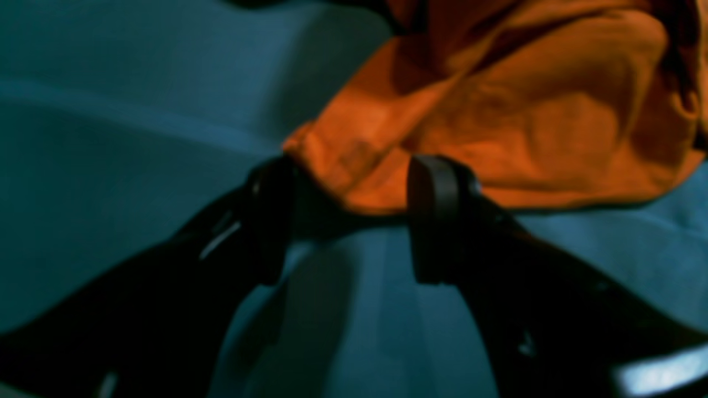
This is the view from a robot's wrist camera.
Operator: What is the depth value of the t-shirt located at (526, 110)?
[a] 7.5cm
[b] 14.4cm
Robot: b
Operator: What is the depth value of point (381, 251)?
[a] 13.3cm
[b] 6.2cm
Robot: a
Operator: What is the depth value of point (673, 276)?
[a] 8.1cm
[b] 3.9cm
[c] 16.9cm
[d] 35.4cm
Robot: c
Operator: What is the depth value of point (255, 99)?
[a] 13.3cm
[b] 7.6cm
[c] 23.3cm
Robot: a
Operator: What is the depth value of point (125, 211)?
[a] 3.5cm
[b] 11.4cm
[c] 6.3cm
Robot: b
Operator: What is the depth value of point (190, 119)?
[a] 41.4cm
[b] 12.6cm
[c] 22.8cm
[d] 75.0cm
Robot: b
